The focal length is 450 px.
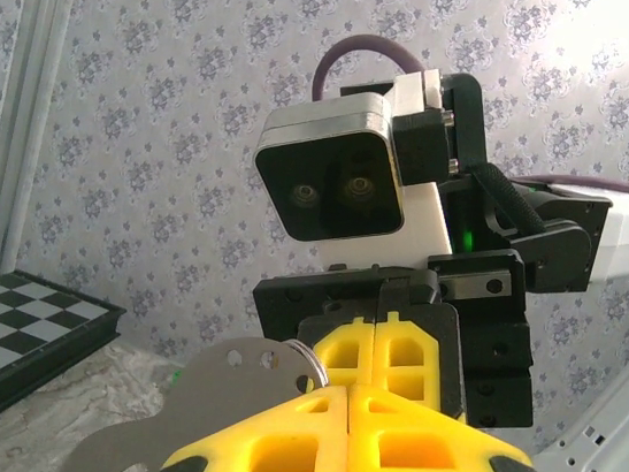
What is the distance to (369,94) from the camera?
138mm

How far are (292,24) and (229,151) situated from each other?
204 mm

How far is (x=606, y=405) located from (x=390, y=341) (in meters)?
0.350

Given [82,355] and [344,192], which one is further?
[82,355]

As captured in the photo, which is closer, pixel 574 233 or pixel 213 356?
pixel 213 356

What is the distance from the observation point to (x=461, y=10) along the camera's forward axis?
0.618 meters

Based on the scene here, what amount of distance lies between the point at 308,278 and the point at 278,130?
6.0cm

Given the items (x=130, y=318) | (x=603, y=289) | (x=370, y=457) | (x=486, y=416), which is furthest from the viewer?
(x=130, y=318)

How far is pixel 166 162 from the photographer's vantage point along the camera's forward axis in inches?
27.68

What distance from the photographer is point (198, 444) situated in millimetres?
68

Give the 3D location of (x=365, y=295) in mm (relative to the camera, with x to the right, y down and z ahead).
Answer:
(19, 22, 164)

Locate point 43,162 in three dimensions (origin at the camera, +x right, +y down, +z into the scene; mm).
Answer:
(-424, -114, 725)

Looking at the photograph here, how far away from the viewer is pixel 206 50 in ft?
2.196

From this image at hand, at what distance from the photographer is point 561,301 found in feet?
2.168

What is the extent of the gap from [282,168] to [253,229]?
0.569 metres

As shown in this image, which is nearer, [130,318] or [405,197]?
[405,197]

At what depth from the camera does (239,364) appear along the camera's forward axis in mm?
109

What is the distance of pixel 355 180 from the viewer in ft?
0.461

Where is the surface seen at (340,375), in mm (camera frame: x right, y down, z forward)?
(8, 41, 132)

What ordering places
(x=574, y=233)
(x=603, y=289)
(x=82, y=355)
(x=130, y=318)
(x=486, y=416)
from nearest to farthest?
(x=486, y=416)
(x=574, y=233)
(x=82, y=355)
(x=603, y=289)
(x=130, y=318)

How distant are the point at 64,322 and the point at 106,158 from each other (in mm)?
260

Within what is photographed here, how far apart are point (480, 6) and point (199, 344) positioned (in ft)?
2.163

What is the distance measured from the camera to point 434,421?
71 mm
